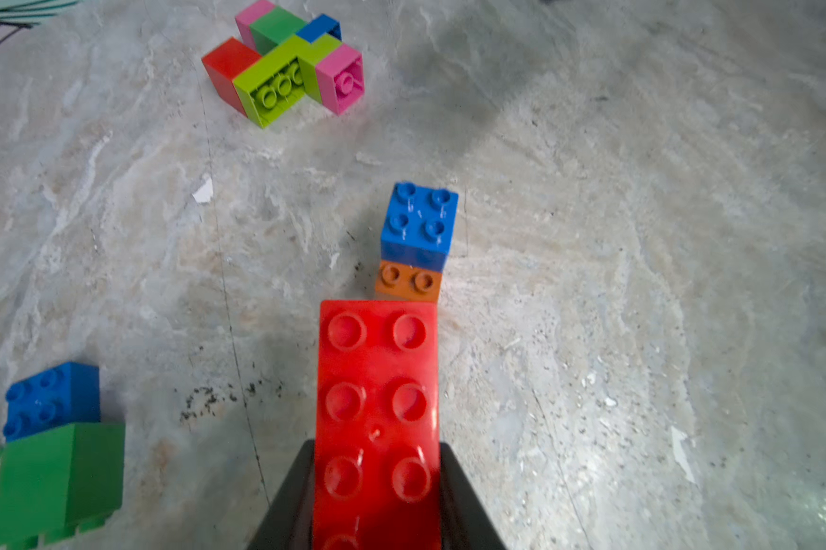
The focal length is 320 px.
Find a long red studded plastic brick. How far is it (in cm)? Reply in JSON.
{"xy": [377, 418], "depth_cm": 8.1}
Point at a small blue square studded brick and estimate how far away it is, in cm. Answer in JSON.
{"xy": [55, 399], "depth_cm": 16.4}
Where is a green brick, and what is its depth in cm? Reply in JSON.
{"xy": [61, 468], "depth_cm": 14.2}
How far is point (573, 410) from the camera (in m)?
0.16
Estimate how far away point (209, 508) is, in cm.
15.7
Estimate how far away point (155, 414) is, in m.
0.18
